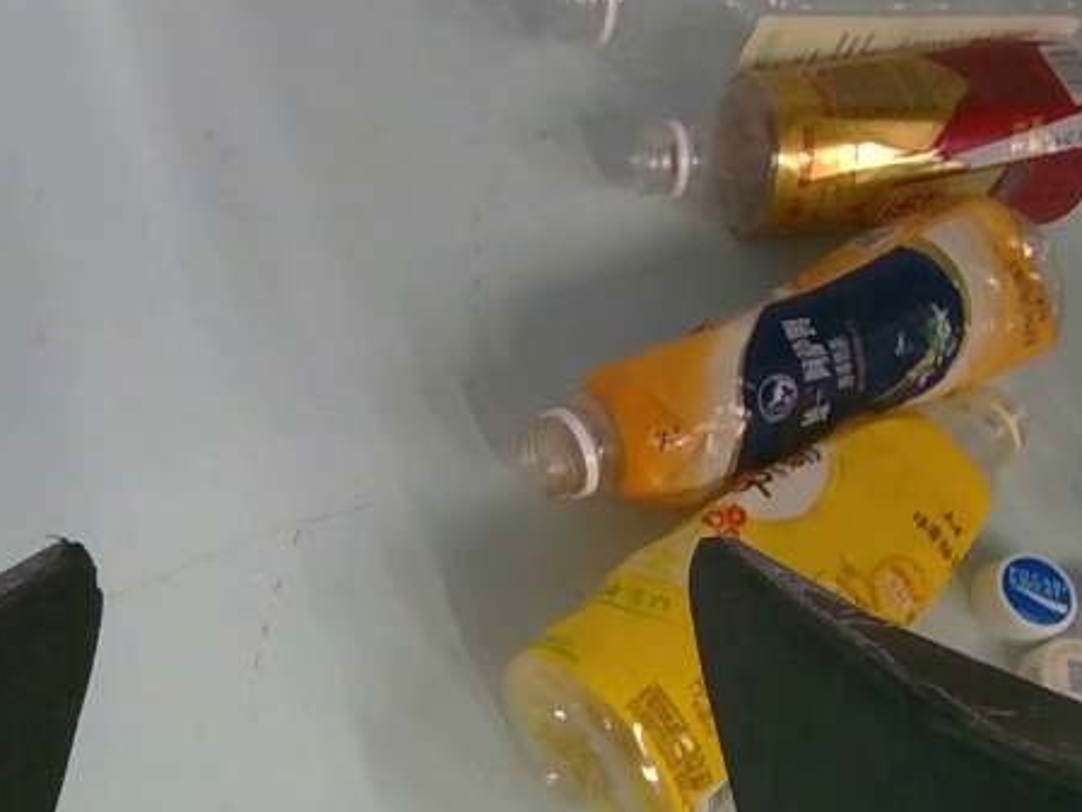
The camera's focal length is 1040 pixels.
Scanning upward from the bottom edge of the image, which of the dark-blue label at (x=856, y=343) or the yellow bottle at (x=863, y=512) do you hit last?
The dark-blue label.
Suppose a robot must pull the dark-blue label at (x=856, y=343), not push it, so it lines up with the image centre. Which side of the dark-blue label at (x=856, y=343) should the gripper hold, left or right?
Left.
